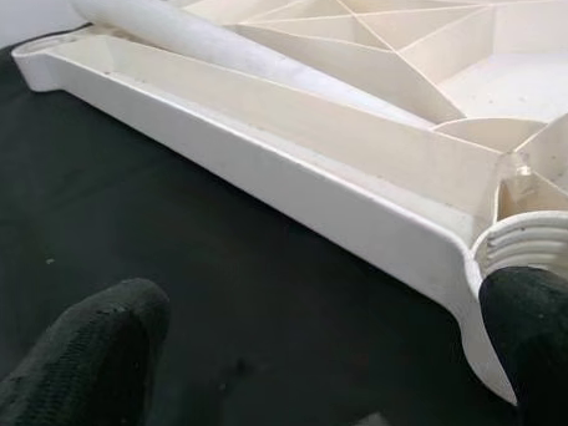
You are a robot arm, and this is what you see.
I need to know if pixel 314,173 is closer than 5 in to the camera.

no

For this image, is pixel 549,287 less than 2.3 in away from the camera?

no

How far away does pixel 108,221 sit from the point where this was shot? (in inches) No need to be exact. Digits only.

10

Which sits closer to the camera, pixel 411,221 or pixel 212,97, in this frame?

pixel 411,221

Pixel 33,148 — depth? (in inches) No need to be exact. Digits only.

13

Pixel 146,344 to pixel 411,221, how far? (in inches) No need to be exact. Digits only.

3

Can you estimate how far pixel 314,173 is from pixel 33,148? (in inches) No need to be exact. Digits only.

9

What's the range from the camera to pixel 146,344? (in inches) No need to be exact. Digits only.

3

